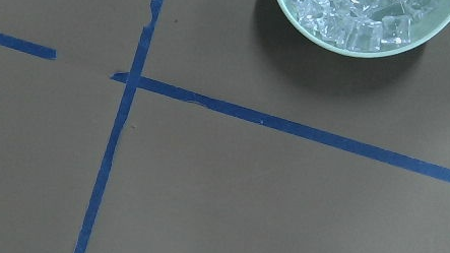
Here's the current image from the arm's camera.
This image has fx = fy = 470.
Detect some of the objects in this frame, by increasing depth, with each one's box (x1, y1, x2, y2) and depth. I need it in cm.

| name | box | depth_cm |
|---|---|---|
| clear ice cube | [380, 15, 411, 50] | 32.5 |
| clear ice cube | [346, 19, 383, 52] | 33.5 |
| clear ice cube | [333, 18, 356, 49] | 33.7 |

